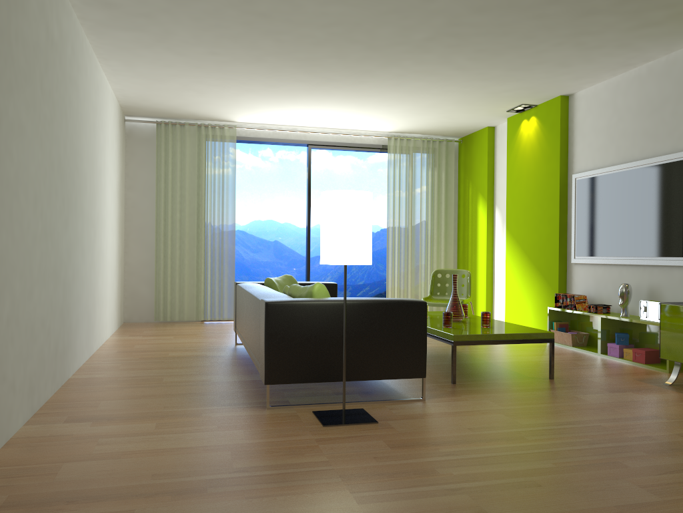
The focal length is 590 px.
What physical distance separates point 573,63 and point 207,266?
491 centimetres

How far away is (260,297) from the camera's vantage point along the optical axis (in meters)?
3.90

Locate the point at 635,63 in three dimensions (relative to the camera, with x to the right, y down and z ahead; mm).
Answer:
(2617, -1720, 5269)

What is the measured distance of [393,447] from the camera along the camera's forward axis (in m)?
2.77

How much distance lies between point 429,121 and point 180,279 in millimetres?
3822

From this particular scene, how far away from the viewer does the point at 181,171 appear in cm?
768

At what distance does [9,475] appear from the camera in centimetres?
238

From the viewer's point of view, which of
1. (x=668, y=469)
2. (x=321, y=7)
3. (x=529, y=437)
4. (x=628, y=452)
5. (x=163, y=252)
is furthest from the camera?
(x=163, y=252)

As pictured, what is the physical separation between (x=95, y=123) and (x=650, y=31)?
4640mm

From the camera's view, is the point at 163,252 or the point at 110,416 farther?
the point at 163,252

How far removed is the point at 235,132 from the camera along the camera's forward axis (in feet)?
25.6

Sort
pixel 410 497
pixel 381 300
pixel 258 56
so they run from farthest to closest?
pixel 258 56 → pixel 381 300 → pixel 410 497

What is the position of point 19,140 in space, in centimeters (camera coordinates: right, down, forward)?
(-160, -58, 294)

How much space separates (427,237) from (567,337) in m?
3.02

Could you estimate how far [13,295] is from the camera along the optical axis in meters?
2.88

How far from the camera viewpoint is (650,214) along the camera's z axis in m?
5.17

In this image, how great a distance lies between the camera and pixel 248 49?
5.01 meters

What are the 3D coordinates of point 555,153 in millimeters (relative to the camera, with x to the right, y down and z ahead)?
(2323, -1116, 6407)

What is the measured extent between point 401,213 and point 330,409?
528cm

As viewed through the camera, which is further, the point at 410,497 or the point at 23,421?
the point at 23,421

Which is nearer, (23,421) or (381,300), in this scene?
(23,421)

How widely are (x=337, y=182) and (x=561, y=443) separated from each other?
474 inches

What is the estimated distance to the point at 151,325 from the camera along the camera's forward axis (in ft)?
24.1
